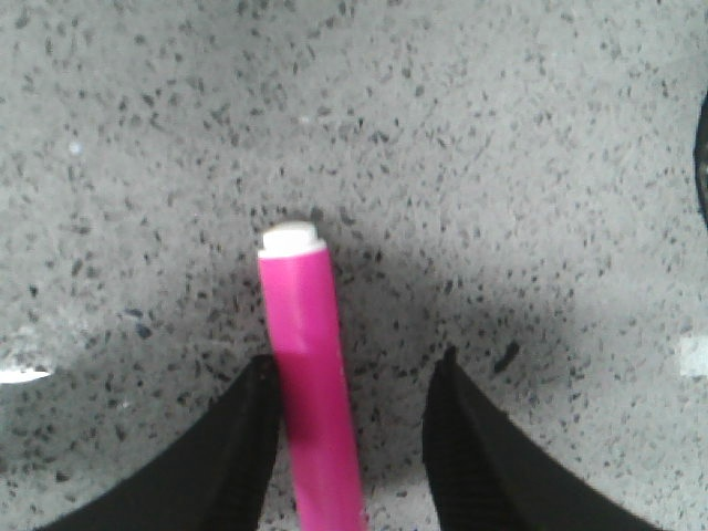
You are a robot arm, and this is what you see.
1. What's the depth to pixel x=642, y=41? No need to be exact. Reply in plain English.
I'd say 6 inches.
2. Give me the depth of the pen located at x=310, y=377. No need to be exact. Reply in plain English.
I'd say 4 inches.
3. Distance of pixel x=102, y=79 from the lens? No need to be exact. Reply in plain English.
Looks like 5 inches.
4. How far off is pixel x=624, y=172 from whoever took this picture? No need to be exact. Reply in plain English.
6 inches or so.
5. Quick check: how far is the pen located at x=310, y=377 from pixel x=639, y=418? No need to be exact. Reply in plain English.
The distance is about 4 inches.
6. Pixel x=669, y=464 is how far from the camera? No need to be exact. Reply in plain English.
Pixel x=669, y=464 sits about 6 inches away.
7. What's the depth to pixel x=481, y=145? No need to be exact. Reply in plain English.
Maybe 5 inches.
